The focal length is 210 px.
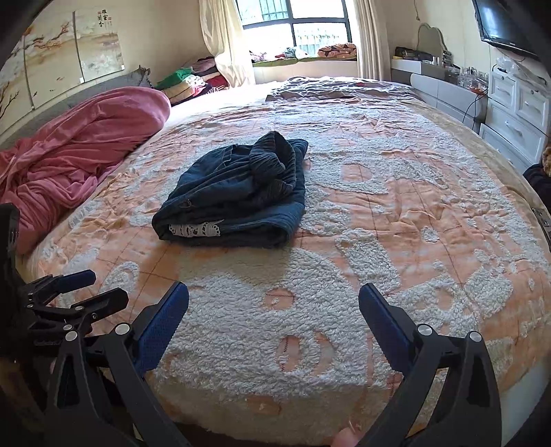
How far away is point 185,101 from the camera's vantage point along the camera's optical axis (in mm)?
1695

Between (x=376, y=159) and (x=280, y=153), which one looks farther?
(x=376, y=159)

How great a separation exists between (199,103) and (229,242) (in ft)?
4.87

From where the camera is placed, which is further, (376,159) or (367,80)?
(367,80)

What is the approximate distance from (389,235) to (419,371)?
18.0 cm

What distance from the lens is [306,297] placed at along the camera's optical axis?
0.542ft

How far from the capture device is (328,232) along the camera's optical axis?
21.8cm

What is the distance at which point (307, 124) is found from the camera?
20.03 inches

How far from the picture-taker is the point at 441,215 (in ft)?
0.67

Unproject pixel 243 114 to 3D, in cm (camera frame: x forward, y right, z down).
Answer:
(70.4, -11.2, -41.3)

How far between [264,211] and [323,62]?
2.95m

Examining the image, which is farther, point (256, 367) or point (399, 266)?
point (399, 266)

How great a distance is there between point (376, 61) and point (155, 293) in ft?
9.93

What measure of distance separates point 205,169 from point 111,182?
1.559ft

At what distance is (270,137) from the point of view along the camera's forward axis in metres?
0.28

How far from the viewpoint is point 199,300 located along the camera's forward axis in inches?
7.07

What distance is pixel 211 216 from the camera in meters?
0.23

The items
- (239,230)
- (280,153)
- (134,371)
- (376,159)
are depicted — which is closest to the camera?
(134,371)

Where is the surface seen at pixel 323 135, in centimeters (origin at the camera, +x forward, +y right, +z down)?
(43.2, 11.1, -20.1)

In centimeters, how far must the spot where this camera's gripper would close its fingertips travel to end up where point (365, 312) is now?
5.8

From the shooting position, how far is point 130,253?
24.5cm

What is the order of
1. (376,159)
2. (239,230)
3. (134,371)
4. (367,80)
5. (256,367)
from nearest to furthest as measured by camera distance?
(134,371) → (256,367) → (239,230) → (376,159) → (367,80)

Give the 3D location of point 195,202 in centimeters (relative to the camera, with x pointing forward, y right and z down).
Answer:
(22.2, -8.8, -2.6)

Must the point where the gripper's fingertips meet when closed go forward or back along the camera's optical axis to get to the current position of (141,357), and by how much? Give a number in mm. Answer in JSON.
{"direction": "back", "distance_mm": 73}

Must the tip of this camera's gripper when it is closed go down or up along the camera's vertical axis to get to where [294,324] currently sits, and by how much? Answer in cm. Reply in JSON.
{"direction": "down", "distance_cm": 3.9}

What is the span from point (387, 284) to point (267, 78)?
305.2cm

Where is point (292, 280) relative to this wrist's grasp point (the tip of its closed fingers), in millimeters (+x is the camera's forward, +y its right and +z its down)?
(53, 15, 12)
